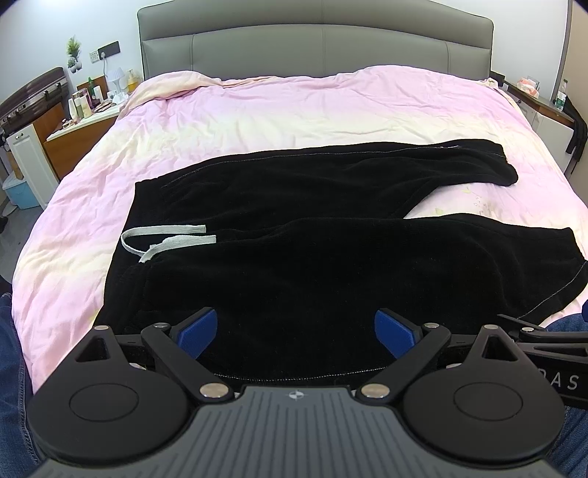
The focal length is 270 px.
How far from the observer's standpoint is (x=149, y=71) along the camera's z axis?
42.05 inches

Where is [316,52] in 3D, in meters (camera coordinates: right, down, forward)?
(0.095, -0.891, 1.015)

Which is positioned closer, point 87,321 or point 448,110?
point 87,321

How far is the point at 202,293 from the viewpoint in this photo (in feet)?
1.130

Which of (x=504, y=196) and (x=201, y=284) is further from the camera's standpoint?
(x=504, y=196)

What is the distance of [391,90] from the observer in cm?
82.6

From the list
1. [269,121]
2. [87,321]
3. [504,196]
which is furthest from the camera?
[269,121]

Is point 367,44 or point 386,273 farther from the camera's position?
point 367,44

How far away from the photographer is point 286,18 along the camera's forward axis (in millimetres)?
941

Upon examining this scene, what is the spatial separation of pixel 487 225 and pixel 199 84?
3.441ft

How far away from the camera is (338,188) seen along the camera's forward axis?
0.492 metres

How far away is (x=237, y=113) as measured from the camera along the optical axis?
0.750 m

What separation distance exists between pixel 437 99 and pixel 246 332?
0.965m

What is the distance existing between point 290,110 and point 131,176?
0.496 m

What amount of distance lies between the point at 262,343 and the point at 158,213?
32.5 cm

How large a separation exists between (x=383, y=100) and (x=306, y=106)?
27.6cm

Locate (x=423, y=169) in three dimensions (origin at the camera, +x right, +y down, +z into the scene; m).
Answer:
(0.269, -0.166, 0.518)

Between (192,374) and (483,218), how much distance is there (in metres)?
0.524

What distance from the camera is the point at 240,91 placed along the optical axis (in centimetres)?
86.4

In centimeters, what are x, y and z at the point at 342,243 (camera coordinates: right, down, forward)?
(6.7, -0.6, 39.0)

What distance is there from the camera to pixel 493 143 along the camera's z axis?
0.583 m

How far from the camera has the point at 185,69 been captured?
1053mm

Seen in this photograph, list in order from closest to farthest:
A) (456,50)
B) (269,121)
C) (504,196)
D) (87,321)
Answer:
(87,321)
(504,196)
(269,121)
(456,50)
